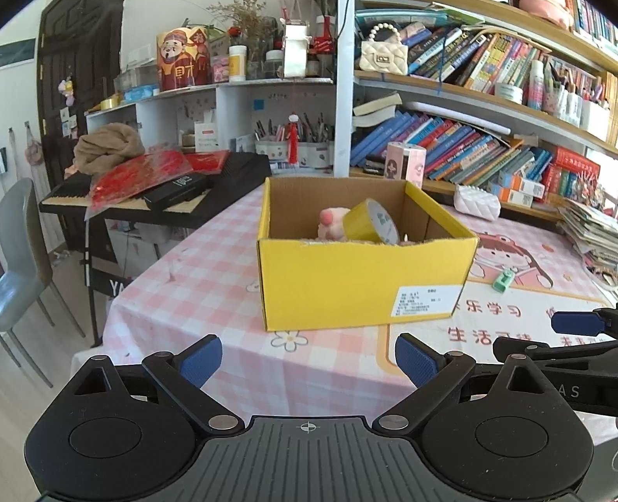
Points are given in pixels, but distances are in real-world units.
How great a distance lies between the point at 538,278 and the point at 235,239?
1.885 ft

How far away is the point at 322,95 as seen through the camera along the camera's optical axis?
929mm

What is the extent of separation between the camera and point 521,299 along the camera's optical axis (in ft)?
1.211

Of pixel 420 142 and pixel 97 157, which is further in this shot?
pixel 97 157

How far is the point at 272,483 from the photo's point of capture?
0.040 meters

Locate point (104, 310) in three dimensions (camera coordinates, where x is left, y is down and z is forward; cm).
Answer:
(100.9, 27.5, 114.4)

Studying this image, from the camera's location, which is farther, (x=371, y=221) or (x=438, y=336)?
(x=371, y=221)

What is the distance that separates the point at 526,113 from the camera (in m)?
0.563

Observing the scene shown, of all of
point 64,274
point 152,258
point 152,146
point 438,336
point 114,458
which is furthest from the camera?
point 64,274

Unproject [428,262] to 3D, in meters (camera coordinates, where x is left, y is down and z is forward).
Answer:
(-0.126, 0.011, 0.288)

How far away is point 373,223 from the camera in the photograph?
0.365 meters

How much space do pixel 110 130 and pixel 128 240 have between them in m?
0.533

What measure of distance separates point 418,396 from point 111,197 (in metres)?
0.861

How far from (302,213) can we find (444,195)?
47.4 centimetres

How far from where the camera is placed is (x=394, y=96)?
2.267 feet

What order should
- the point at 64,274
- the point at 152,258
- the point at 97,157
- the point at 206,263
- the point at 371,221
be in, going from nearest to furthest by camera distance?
the point at 371,221
the point at 206,263
the point at 97,157
the point at 152,258
the point at 64,274

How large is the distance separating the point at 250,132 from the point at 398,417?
1.114 m

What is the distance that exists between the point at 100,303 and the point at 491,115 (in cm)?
177.8

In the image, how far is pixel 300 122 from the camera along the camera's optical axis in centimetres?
92.9

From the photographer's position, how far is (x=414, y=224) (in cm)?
44.3

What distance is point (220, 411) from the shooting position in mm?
61

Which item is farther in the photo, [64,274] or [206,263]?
[64,274]

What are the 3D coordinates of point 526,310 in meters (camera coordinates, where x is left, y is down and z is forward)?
(-0.332, 0.086, 0.344)
